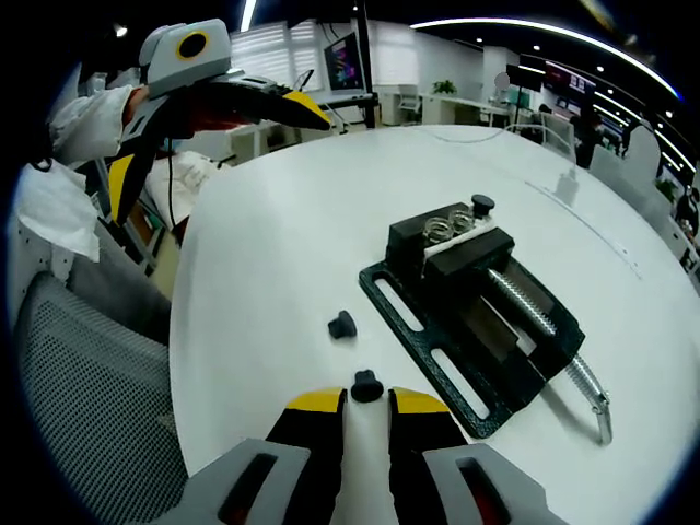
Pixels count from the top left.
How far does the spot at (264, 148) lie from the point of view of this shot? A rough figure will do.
I'd estimate 86 in.
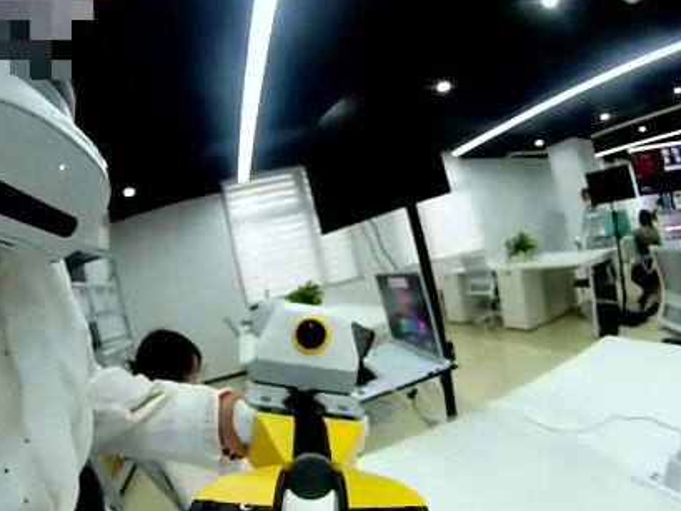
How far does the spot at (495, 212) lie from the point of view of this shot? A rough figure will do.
I'd estimate 209 in.
